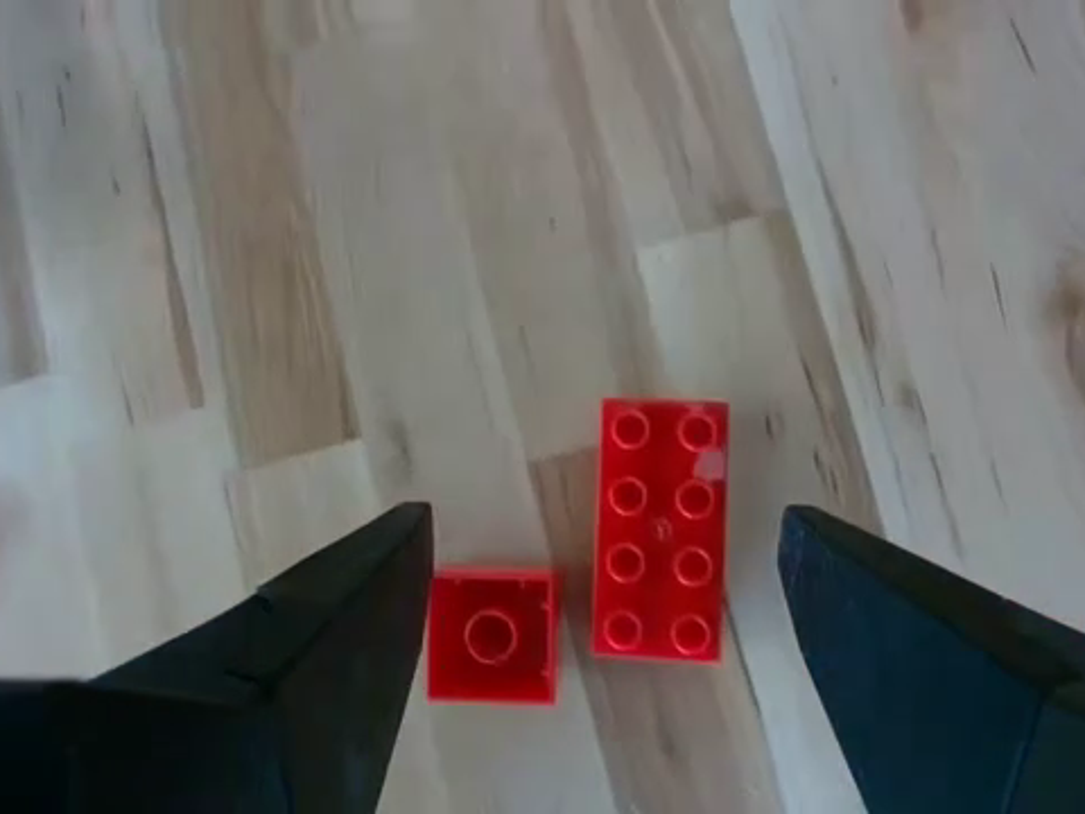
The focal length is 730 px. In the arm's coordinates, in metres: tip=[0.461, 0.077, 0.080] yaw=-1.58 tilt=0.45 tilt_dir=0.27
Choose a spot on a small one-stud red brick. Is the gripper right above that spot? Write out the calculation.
Small one-stud red brick: pixel (493, 638)
Spot straight below the gripper: (635, 517)
Gap right in the image ≈ -0.036 m
Gap up in the image ≈ -0.029 m
Image right, in the arm's axes = (cos(yaw), sin(yaw)) = (cos(-1.58), sin(-1.58)) = (-0.009, -1.000)
Image up, in the arm's axes = (-sin(yaw), cos(yaw)) = (1.000, -0.009)
Move = gap right × image right + gap up × image up = -0.036 × (-0.009, -1.000) + (-0.029) × (1.000, -0.009) = (-0.029, 0.036) m
Goal = tip + move = (0.461, 0.077) + (-0.029, 0.036) = (0.432, 0.113) m
Distance to move = √((-0.029)² + 0.036²) = 0.046 m
Lined up (within 0.02 m)? 0.046 ≥ 0.02, so no
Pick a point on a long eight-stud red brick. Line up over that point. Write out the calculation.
Long eight-stud red brick: pixel (661, 527)
Spot straight below the gripper: (635, 517)
Gap right in the image ≈ 0.006 m
Gap up in the image ≈ -0.002 m
Image right, in the arm's axes = (cos(yaw), sin(yaw)) = (cos(-1.58), sin(-1.58)) = (-0.009, -1.000)
Image up, in the arm's axes = (-sin(yaw), cos(yaw)) = (1.000, -0.009)
Move = gap right × image right + gap up × image up = 0.006 × (-0.009, -1.000) + (-0.002) × (1.000, -0.009) = (-0.002, -0.006) m
Goal = tip + move = (0.461, 0.077) + (-0.002, -0.006) = (0.459, 0.071) m
Distance to move = √((-0.002)² + (-0.006)²) = 0.006 m
Lined up already (within 0.02 m)? 0.006 < 0.02, so yes
